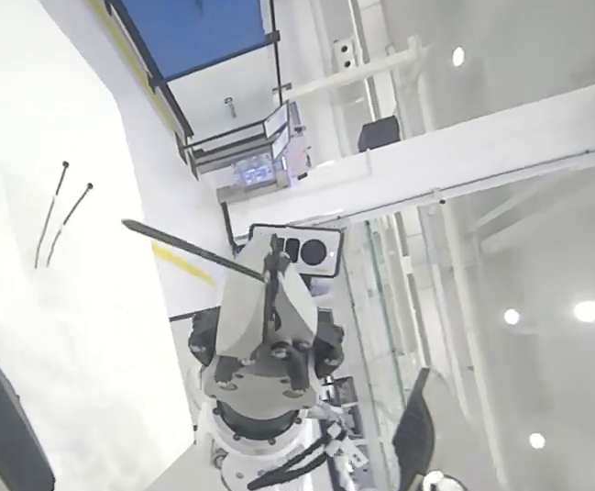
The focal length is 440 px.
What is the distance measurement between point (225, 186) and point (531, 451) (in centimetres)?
413.0

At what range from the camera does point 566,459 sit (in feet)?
13.002

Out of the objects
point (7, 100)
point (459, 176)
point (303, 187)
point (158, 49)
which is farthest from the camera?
point (303, 187)

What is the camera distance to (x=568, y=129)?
3.610 metres

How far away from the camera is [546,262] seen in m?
4.238

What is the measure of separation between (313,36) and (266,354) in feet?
16.789

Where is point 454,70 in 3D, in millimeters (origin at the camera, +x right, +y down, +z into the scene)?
(1410, -1574, 4839)

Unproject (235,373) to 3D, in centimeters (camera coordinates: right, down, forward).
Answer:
(-3.3, 7.0, 22.1)

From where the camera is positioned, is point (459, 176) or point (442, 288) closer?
point (459, 176)

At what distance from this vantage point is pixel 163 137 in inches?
125.71

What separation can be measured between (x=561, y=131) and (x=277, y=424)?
3918 millimetres

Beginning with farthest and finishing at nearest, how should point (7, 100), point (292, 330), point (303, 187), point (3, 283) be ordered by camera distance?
point (303, 187), point (7, 100), point (3, 283), point (292, 330)

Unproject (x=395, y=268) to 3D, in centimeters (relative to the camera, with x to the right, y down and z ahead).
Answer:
(113.0, 31.3, 532.4)

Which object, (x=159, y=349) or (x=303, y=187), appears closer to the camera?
(x=159, y=349)

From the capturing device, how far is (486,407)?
15.708 feet

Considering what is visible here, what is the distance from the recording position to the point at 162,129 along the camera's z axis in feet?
10.617

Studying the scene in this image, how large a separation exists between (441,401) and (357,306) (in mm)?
5267

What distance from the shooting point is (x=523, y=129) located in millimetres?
3736

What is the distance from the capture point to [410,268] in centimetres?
527.8

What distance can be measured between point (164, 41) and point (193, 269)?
56.90 inches

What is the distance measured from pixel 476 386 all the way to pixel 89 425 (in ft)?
17.326

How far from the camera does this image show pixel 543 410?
418.8 cm

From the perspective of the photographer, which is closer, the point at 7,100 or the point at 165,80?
the point at 7,100
